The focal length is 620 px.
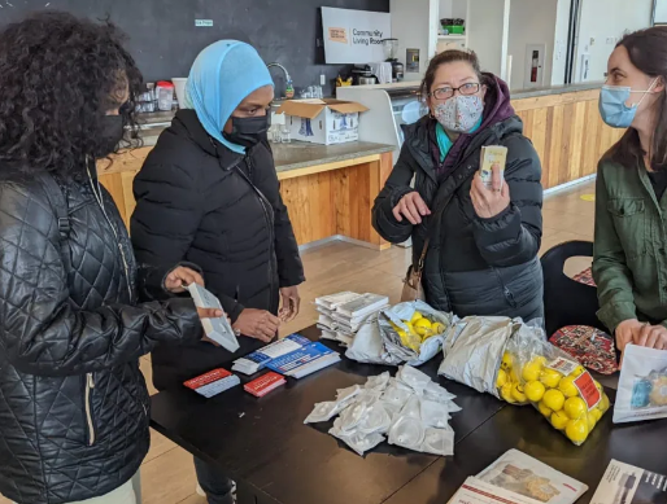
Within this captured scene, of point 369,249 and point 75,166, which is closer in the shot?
point 75,166

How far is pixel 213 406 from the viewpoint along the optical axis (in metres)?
1.49

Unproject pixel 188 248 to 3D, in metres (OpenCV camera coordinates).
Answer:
(-0.42, -0.01, 1.81)

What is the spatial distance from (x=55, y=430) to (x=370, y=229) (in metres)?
3.94

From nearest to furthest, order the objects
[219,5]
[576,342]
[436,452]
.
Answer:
[436,452] → [576,342] → [219,5]

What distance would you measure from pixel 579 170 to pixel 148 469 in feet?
21.2

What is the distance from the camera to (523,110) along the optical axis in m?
6.05

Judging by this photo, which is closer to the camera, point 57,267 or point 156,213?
point 57,267

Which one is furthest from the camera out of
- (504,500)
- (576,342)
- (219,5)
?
(219,5)

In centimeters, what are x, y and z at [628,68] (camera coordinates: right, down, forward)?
(77, -48, 157)

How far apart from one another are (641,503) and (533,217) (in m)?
0.95

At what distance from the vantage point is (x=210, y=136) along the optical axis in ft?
5.77

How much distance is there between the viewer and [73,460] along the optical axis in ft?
4.16

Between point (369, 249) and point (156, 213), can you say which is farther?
point (369, 249)

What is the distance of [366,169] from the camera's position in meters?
4.86

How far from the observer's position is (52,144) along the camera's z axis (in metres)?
1.14

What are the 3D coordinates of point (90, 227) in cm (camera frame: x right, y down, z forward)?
(-47, -5, 123)

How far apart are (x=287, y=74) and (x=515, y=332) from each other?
4.16m

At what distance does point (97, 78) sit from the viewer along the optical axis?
1183 mm

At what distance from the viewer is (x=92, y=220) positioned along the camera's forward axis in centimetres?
123

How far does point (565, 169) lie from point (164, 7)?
4830mm

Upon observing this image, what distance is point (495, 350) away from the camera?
1472 mm

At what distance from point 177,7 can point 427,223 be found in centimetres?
335
